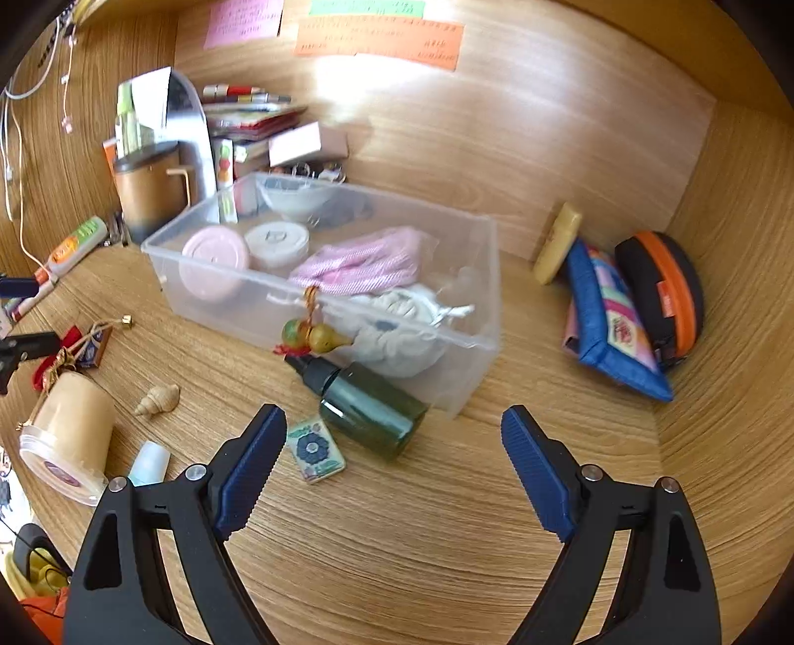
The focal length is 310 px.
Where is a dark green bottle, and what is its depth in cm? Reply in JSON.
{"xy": [360, 404], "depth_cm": 16.5}
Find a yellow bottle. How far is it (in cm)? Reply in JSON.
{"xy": [563, 231], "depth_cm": 29.0}
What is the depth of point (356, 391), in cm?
16.8
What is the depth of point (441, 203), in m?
0.366
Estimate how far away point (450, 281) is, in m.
0.308
